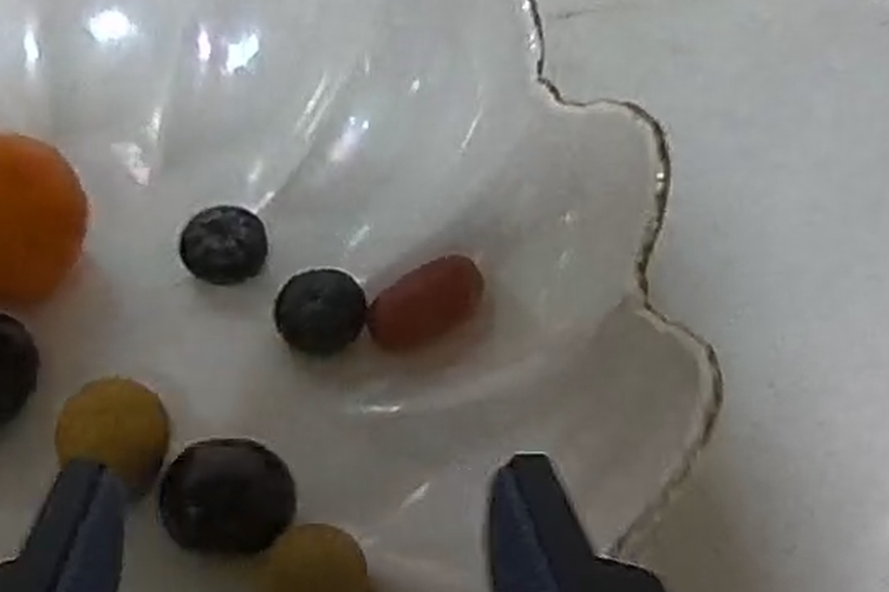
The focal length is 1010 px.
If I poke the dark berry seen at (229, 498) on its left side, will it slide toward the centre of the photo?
yes
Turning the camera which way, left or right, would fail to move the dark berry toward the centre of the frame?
right
